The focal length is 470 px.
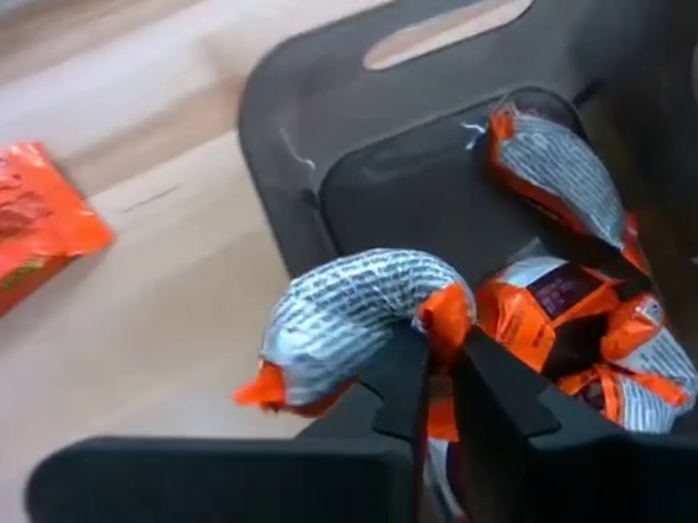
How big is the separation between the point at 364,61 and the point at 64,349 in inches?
6.37

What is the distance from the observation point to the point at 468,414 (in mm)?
81

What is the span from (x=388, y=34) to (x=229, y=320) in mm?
124

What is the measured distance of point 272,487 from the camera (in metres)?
0.036

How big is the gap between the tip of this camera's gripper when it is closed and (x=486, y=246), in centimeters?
9.8

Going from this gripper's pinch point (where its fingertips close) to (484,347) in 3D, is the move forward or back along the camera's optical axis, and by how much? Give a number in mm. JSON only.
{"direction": "back", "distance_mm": 20}

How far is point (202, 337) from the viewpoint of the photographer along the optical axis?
198mm

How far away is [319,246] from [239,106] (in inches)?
2.67

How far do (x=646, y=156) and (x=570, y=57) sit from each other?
5.2 cm

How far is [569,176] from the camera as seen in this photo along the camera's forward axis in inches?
6.82

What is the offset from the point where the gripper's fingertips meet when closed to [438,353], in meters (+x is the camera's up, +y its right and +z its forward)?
(0.002, -0.004, -0.015)

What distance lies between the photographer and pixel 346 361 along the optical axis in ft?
0.323

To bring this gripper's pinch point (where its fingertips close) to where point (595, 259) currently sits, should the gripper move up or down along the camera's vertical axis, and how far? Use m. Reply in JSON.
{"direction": "up", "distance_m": 0.021}

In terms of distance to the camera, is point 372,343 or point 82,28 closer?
point 372,343

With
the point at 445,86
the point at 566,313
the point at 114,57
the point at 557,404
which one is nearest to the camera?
the point at 557,404

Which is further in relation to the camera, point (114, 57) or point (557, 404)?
point (114, 57)

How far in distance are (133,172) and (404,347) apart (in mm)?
162

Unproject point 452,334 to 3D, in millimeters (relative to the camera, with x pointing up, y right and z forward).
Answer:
(-15, 21, 92)

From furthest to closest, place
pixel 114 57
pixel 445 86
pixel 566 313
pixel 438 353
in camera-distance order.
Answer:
pixel 114 57
pixel 445 86
pixel 566 313
pixel 438 353

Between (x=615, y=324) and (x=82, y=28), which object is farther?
(x=82, y=28)

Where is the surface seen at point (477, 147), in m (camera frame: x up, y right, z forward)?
(0.049, 0.056, 0.199)

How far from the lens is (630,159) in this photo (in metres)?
0.186

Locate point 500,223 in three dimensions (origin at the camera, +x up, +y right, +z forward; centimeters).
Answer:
(1.6, 6.5, 19.5)

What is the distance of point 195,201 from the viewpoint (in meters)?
0.203

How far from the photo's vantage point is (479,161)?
19.8cm

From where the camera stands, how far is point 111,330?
0.655 ft
